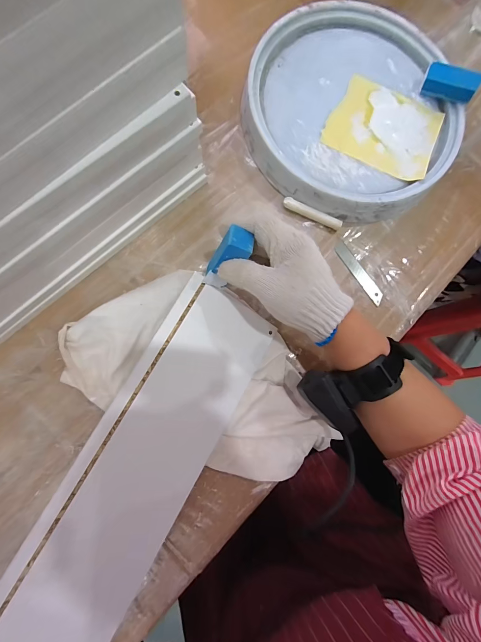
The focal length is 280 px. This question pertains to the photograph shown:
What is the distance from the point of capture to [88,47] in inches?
7.98

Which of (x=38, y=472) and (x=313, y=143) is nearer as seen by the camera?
(x=38, y=472)

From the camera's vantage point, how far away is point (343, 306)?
0.253 metres

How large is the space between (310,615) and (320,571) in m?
0.159

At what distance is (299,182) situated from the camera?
37.2cm

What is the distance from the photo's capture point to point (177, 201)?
0.384 meters

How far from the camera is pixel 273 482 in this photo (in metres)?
0.324

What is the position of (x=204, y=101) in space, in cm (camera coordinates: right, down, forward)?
(-4.7, -29.4, 41.4)

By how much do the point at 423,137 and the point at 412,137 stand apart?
0.052ft

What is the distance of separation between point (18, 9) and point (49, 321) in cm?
26.9

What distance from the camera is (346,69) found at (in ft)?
1.387

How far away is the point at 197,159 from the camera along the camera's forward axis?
14.20 inches

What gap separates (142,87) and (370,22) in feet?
1.288

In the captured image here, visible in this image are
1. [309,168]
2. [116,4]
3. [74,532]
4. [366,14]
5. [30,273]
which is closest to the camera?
[116,4]

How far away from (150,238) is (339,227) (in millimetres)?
246

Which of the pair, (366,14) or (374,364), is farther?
(366,14)

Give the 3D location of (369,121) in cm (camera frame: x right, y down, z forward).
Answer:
(17.9, -27.0, 41.0)

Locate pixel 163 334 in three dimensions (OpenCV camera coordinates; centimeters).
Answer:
(-8.0, 1.7, 29.8)

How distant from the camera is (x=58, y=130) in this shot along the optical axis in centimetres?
22.4

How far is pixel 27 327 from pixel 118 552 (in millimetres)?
269

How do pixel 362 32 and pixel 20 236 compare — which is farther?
pixel 362 32

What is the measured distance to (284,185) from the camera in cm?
38.8

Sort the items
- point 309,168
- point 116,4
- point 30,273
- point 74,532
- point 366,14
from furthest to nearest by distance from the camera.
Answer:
point 366,14 > point 309,168 > point 30,273 > point 74,532 > point 116,4
